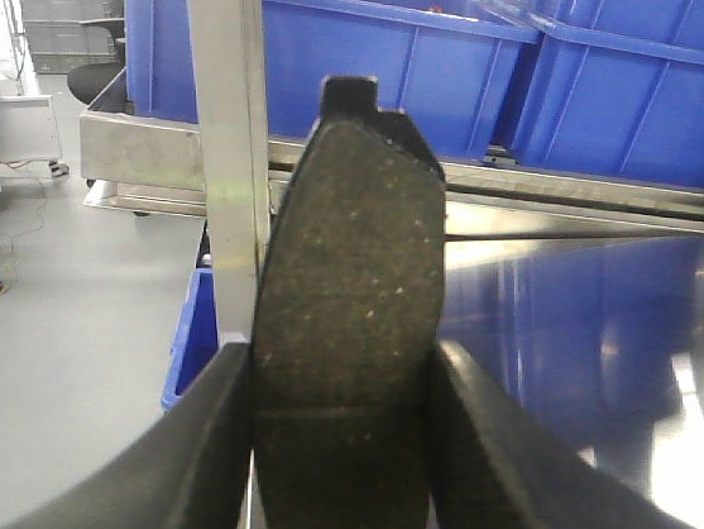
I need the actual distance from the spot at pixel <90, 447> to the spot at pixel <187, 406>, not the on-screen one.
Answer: roughly 1510 millimetres
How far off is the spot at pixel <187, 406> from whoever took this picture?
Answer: roughly 92 millimetres
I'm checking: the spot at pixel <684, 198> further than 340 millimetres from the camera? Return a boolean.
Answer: true
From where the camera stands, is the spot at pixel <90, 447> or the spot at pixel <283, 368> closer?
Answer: the spot at pixel <283, 368>
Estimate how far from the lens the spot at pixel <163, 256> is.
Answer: roughly 2178 millimetres
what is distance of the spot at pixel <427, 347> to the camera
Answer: roughly 121 millimetres
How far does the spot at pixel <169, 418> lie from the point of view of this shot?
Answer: roughly 89 millimetres
